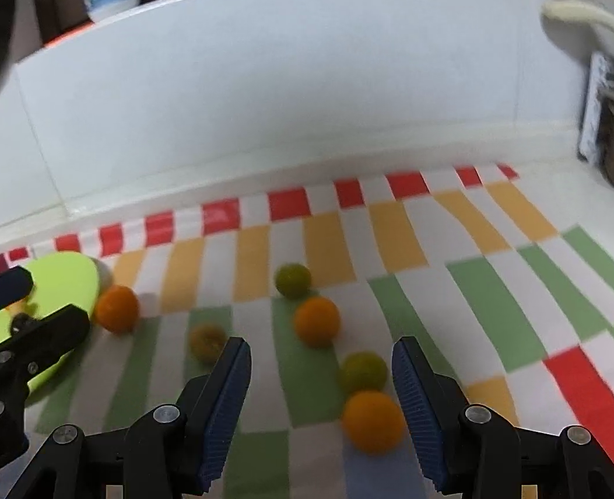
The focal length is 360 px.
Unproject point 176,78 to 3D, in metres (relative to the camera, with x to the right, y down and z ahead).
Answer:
(-0.133, -0.171, 0.316)

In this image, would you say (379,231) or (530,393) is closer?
(530,393)

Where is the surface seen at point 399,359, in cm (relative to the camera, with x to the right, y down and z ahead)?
(2.9, 3.4, 10.6)

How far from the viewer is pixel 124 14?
0.27 meters

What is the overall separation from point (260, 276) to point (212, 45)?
0.749 feet

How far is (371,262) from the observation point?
0.990 ft

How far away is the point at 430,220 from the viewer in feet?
1.10

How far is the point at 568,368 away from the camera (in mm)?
184

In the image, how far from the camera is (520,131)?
0.39 meters

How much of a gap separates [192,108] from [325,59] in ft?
0.47

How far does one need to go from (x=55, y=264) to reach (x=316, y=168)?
1.052 feet

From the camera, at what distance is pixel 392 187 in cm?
38.1

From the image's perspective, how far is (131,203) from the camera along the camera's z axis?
37.3 centimetres

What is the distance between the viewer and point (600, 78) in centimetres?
31.5

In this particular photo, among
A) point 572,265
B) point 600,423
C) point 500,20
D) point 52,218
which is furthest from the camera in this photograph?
point 52,218

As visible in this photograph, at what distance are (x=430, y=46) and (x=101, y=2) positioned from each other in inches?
13.82

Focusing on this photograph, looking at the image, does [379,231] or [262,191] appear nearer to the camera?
[379,231]

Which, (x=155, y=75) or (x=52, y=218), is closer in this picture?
(x=155, y=75)

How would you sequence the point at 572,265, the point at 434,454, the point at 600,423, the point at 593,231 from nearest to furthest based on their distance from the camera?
the point at 434,454 → the point at 600,423 → the point at 572,265 → the point at 593,231

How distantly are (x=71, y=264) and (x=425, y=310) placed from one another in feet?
1.17

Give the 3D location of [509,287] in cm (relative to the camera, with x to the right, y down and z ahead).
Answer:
(16.0, 3.0, 25.2)

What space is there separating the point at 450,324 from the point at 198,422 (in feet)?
0.68

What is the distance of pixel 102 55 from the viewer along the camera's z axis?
0.928 feet
